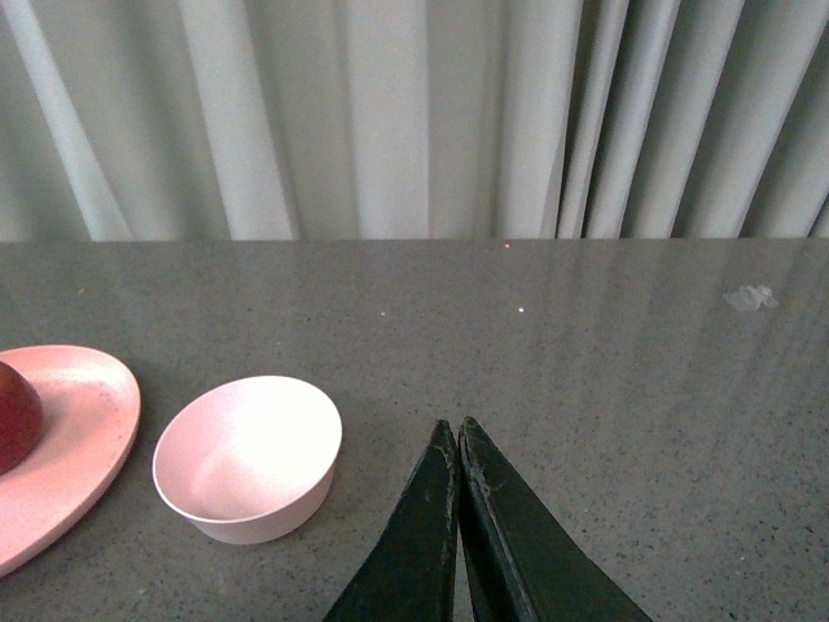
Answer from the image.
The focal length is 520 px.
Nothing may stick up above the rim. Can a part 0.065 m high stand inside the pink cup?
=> No
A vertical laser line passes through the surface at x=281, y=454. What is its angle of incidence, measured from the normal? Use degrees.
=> 5°
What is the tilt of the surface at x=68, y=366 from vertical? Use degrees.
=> 50°
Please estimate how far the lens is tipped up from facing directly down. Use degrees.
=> 58°
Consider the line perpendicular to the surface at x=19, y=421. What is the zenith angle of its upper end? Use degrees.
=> 84°
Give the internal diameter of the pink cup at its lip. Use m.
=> 0.111 m
